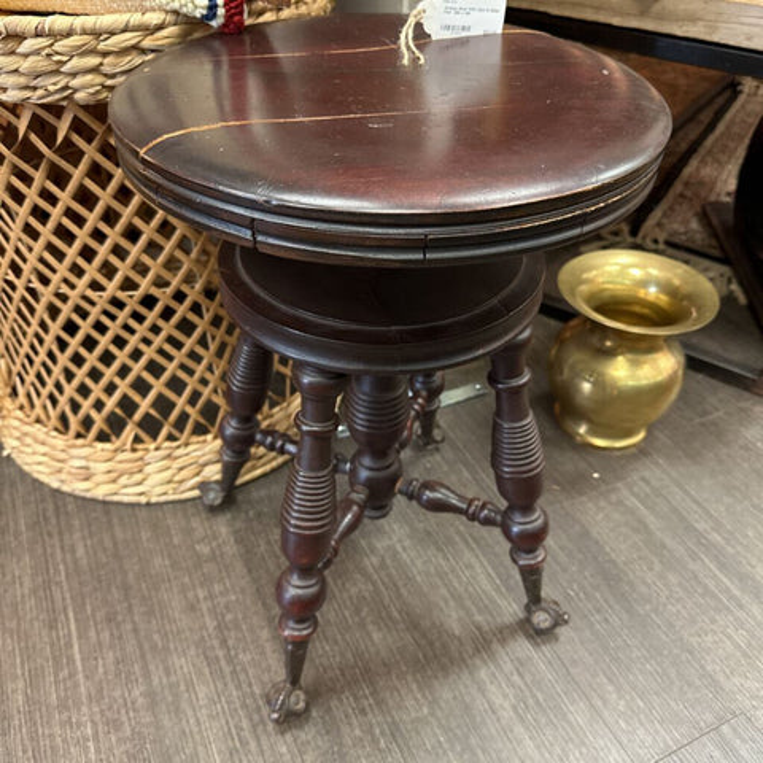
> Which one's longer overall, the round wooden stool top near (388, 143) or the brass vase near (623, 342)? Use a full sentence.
Between the round wooden stool top near (388, 143) and the brass vase near (623, 342), the one that would be longer end to end is the round wooden stool top.
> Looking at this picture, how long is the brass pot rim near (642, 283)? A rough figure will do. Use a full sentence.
Along its longest axis, the brass pot rim near (642, 283) measures 176 mm.
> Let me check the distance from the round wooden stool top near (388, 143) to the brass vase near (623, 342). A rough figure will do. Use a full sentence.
The brass vase near (623, 342) lies at a distance from the round wooden stool top near (388, 143) of about 526 mm.
